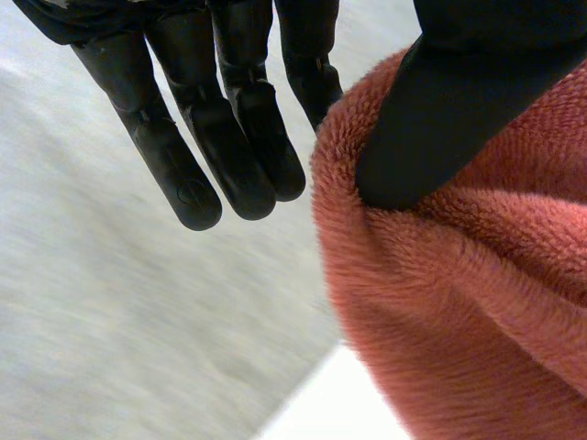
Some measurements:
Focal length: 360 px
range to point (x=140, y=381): 20.5 inches
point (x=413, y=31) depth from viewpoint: 35.6 inches
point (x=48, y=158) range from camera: 21.7 inches
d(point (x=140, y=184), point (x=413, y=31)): 30.1 inches
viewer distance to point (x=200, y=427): 20.9 inches
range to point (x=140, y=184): 23.2 inches
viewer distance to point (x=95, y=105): 23.5 inches
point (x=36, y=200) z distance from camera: 21.0 inches
